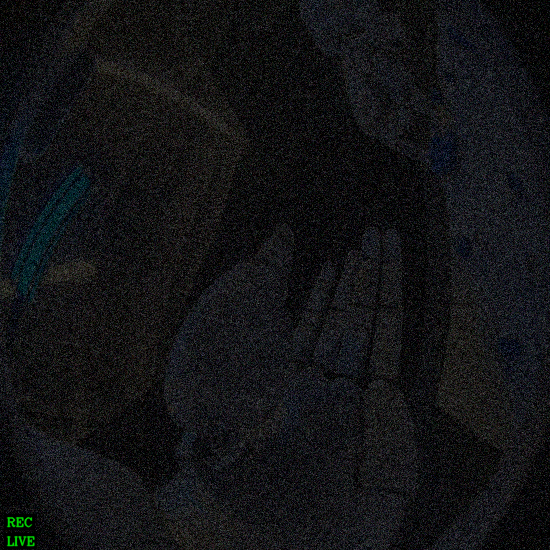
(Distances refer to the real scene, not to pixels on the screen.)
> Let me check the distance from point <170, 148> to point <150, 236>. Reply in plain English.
Point <170, 148> and point <150, 236> sit about 90 cm from each other.
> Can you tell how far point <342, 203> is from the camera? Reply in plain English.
Point <342, 203> lies at roughly 65 cm from the camera.
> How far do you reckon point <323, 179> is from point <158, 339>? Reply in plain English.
A straight line from point <323, 179> to point <158, 339> would be 179 cm long.
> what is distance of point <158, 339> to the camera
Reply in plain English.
Along the camera's viewing axis, point <158, 339> is 128 cm out.
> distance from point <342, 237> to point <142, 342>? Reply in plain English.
Straight-line distance, point <342, 237> to point <142, 342>: 189 cm.
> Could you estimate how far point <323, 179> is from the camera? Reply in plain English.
The image puts point <323, 179> at a depth of 71 cm.
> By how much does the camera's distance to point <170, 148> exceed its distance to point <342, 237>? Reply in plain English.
Point <170, 148> sits deeper in the scene than point <342, 237>, by 76 cm.
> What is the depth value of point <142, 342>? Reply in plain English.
The estimated depth of point <142, 342> from the camera is 121 cm.
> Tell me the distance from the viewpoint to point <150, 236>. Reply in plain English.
Relative to the camera, point <150, 236> sits at a depth of 134 cm.
